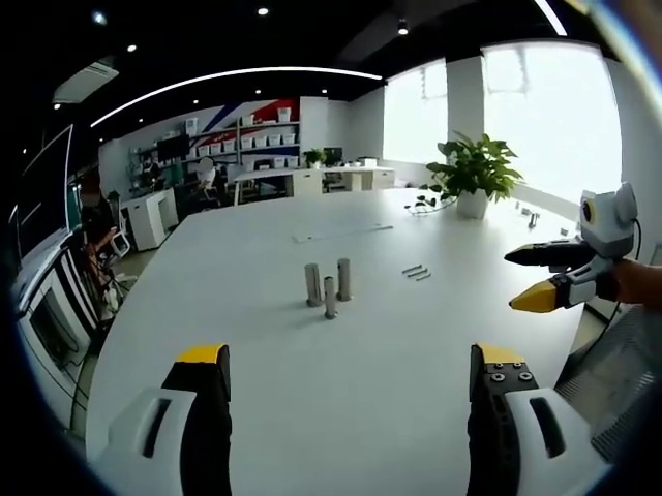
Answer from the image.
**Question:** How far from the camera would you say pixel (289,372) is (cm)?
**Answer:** Around 21.3 cm.

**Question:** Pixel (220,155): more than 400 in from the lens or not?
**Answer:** No.

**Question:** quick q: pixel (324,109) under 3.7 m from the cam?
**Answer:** No.

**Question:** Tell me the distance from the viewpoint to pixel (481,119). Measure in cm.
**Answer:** Its depth is about 194.2 cm.

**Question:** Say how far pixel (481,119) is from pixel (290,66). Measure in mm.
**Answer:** Best guess: 3149 mm.

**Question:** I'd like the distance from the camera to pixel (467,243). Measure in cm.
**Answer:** Depth: 54.9 cm.

